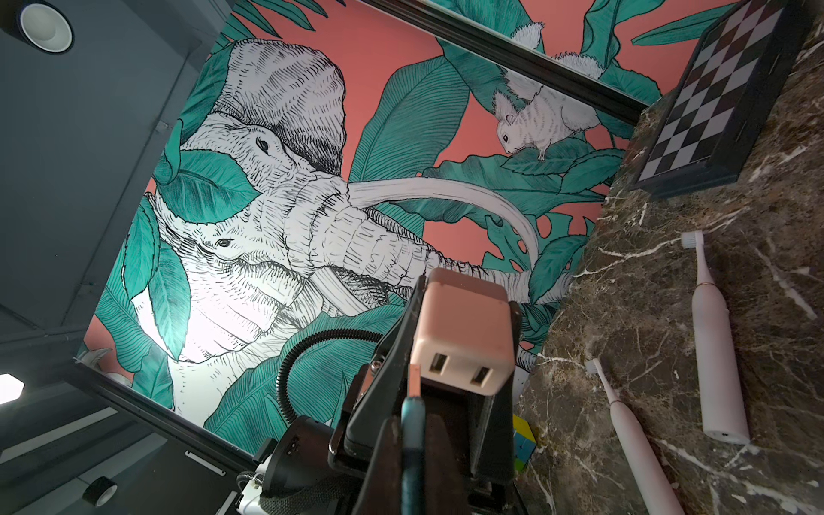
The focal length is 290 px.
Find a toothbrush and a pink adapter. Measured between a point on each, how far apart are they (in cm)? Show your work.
Toothbrush: at (719, 348), depth ≈ 25.2 cm
Pink adapter: at (464, 329), depth ≈ 12.1 cm
Offset in the image plane ≈ 25.3 cm
Depth offset = 25.2 − 12.1 = 13.1 cm
Straight-line distance = √(offset in the image plane² + depth offset²) = √(25.3² + 13.1²) = 28.5 cm
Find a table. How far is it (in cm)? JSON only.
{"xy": [668, 290], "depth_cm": 34.8}
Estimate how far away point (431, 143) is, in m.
0.646
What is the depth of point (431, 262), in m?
0.638
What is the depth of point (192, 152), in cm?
64.8
